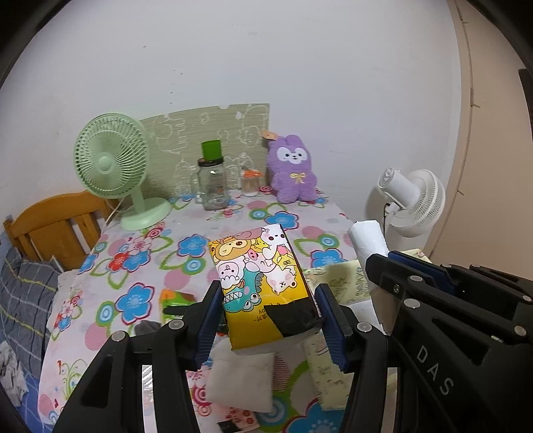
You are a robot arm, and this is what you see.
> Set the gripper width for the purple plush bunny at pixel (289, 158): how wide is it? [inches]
4.6 in or so.
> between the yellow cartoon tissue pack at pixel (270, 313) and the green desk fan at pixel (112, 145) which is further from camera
The green desk fan is farther.
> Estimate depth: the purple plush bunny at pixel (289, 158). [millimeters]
Looks like 562 mm.
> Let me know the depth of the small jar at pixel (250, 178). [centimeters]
57.5 cm.
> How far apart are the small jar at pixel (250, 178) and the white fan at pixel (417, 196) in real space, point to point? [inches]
About 23.8 in, straight-line.
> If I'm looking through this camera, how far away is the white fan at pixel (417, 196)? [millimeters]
The camera is 608 mm from the white fan at pixel (417, 196).
